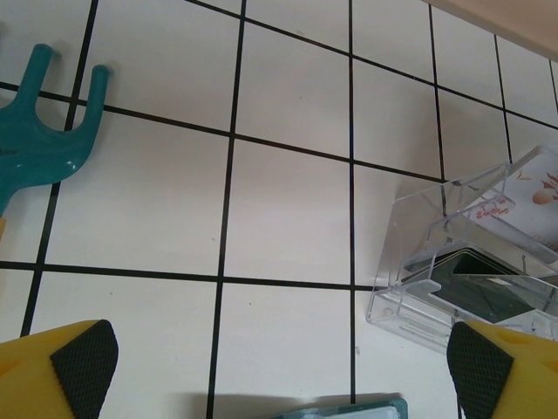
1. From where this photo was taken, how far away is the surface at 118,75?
22.1 centimetres
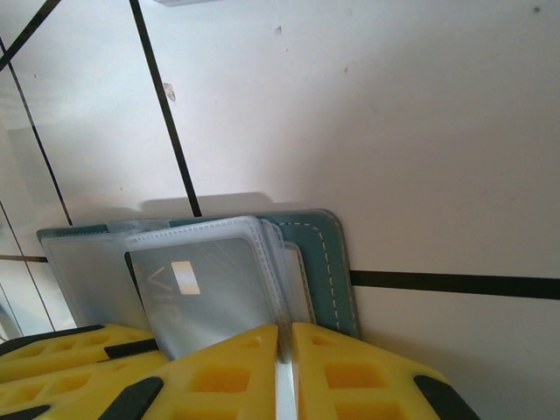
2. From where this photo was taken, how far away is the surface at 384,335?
8.1 centimetres
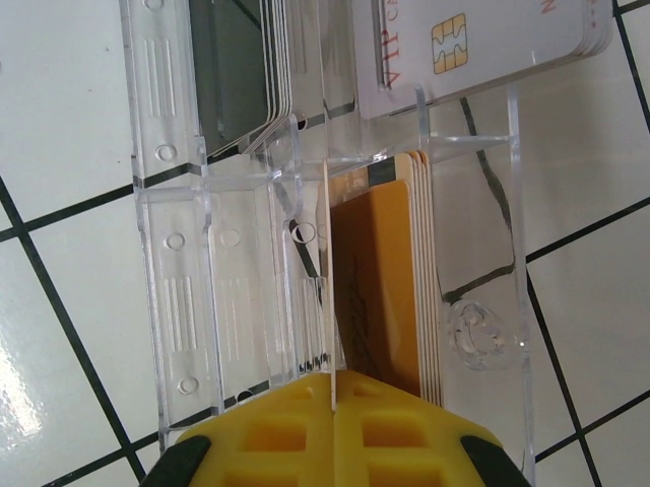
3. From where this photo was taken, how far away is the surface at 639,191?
21.4 centimetres
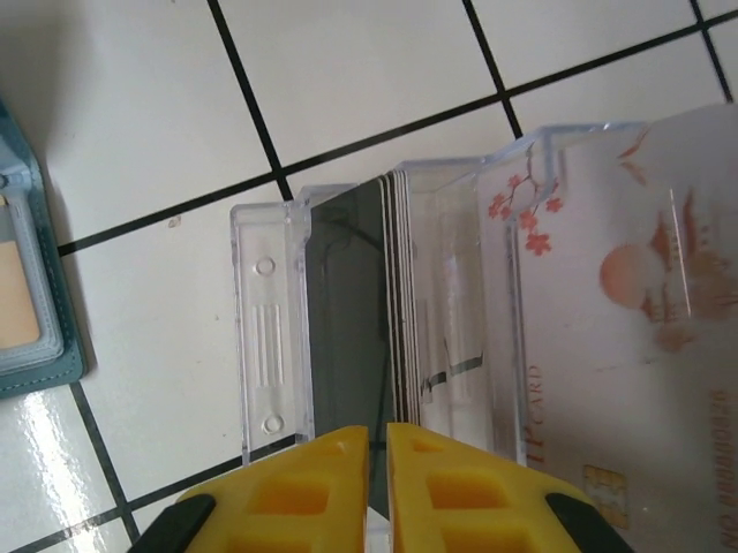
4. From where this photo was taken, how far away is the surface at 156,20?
17.7 centimetres
